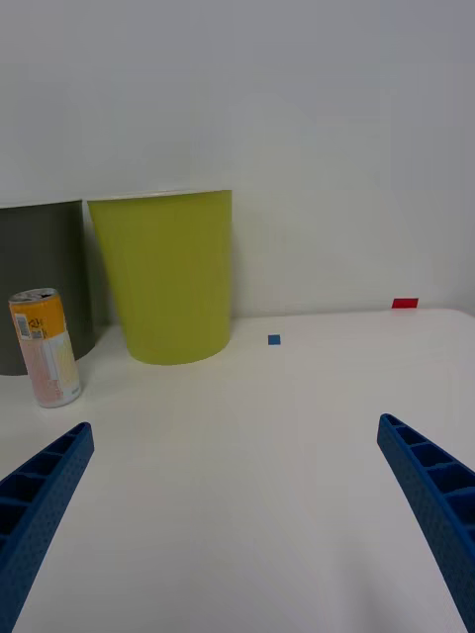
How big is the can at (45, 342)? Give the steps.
Real span ~ 13.9 cm
Edge pixels: (31, 290), (63, 404)
Span in pixels = sqrt((63 - 31)**2 + (404 - 290)**2) = 118 px
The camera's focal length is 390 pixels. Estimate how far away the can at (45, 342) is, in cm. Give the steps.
Distance from the camera = focal length * real span / span in pixels = 390 * 13.9 / 118 = 45.9 cm
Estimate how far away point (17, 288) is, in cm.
49.6
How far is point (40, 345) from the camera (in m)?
0.427
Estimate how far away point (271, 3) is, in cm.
53.4
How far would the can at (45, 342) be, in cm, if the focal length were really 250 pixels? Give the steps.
Distance from the camera = focal length * real span / span in pixels = 250 * 13.9 / 118 = 29.4 cm
